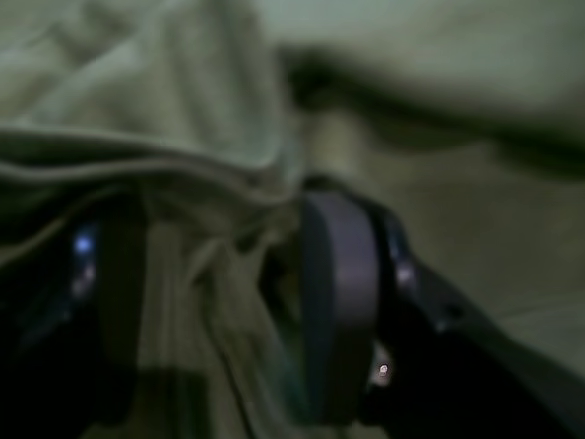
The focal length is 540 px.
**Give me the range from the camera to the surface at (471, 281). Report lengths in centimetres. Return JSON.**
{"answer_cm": 13.6}

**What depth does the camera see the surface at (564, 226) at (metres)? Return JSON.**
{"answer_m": 0.142}

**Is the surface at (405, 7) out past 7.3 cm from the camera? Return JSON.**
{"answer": true}

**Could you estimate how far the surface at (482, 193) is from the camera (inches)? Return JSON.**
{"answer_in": 5.4}

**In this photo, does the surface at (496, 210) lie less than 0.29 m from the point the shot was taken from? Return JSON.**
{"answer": true}

